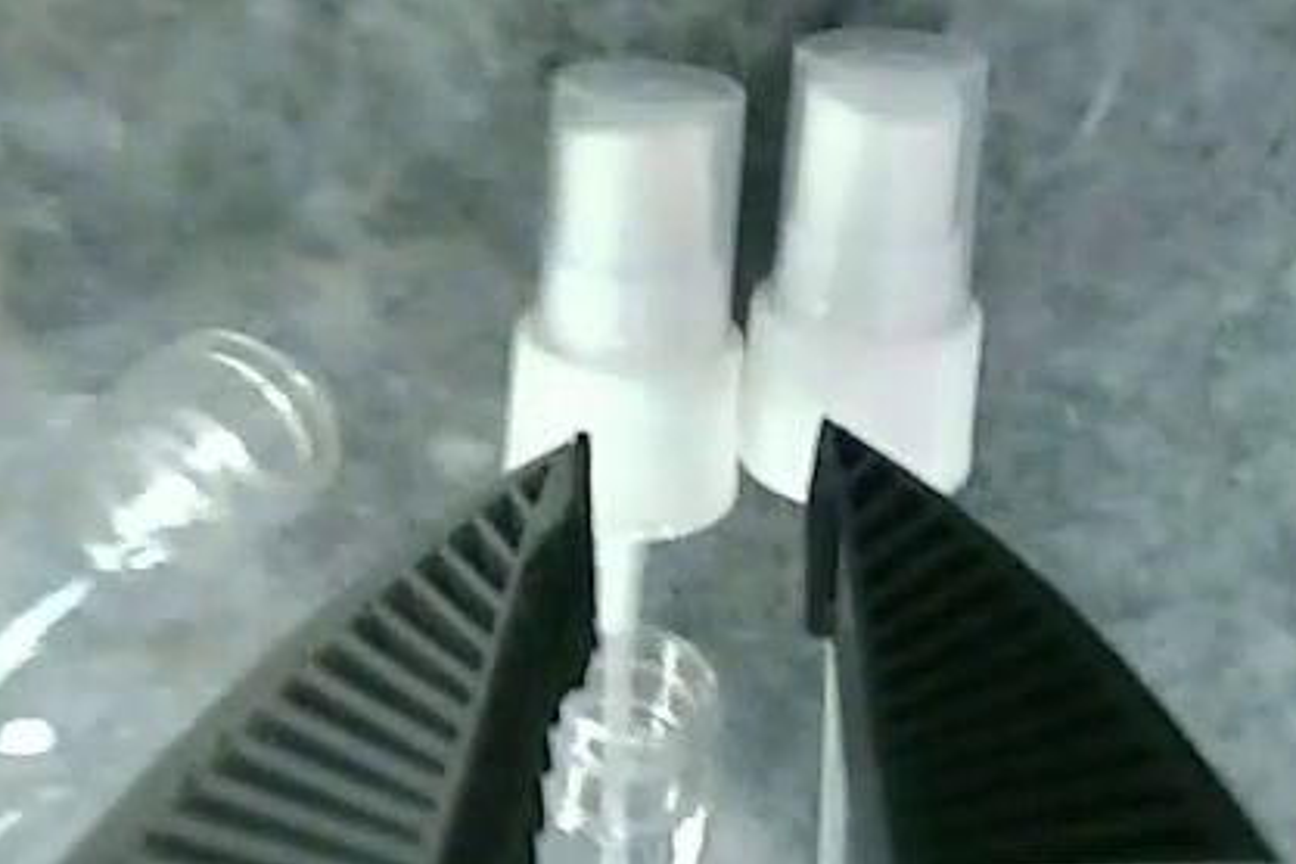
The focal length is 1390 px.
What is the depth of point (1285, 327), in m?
0.145
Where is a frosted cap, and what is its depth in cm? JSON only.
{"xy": [884, 135], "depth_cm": 12.2}
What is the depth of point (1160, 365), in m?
0.147
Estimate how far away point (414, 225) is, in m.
0.140
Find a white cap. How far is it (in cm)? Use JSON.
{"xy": [862, 318], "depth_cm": 13.0}
